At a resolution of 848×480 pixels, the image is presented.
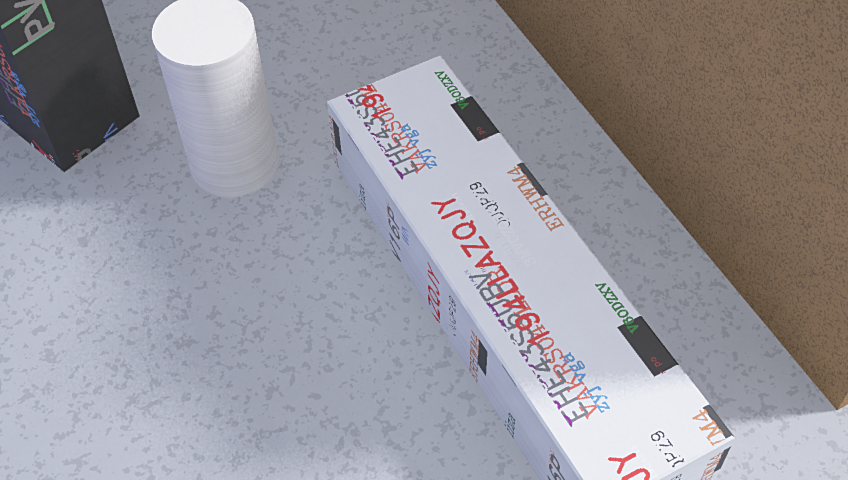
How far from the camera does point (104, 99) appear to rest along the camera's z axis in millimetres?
436

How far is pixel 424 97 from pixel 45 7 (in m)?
0.13

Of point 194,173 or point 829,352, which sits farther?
point 194,173

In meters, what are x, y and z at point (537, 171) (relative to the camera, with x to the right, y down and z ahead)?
(0.043, -0.026, 0.439)

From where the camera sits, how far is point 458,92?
41.4cm

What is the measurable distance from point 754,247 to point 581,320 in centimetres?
7.0

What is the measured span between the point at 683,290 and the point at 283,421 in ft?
0.48

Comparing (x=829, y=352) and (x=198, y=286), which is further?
(x=198, y=286)

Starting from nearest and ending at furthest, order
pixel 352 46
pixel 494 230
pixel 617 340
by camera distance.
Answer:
pixel 617 340 < pixel 494 230 < pixel 352 46

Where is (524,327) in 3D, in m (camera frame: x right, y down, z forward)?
(0.031, 0.027, 0.357)

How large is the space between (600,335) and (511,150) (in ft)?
0.26

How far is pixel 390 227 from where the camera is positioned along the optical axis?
1.330ft

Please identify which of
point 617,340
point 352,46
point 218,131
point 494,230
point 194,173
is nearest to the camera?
point 617,340

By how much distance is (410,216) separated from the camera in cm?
38.2

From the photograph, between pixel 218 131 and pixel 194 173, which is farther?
pixel 194 173

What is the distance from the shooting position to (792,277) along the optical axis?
0.37m

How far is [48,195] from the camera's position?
43.6 cm

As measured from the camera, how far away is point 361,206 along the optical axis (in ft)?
1.41

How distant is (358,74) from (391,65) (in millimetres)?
14

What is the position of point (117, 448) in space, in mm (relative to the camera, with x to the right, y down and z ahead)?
(-100, 68, 375)

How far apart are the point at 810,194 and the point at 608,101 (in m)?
0.11

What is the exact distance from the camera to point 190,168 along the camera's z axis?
434 mm

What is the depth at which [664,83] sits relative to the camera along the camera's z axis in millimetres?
393
